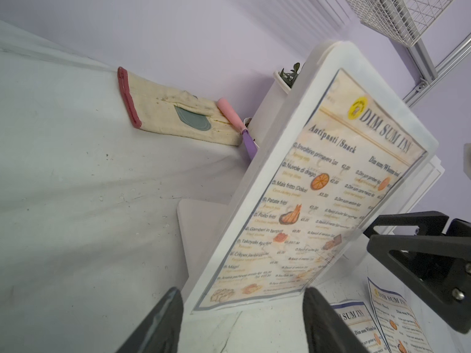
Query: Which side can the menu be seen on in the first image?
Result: right
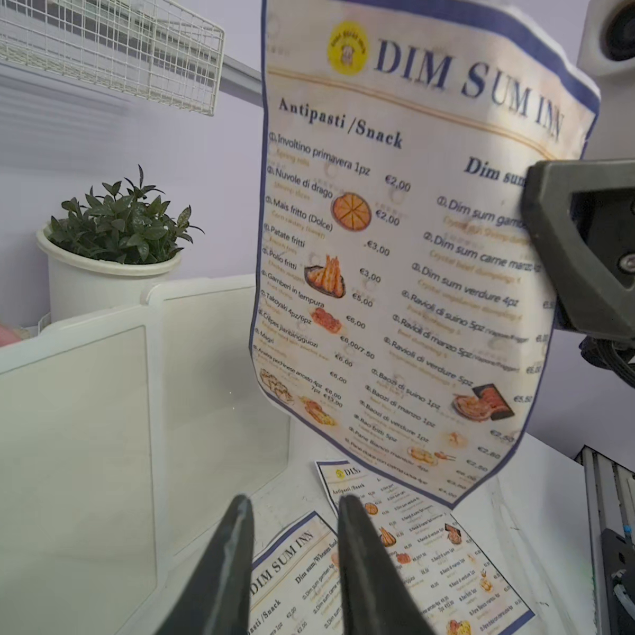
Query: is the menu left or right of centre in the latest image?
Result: right
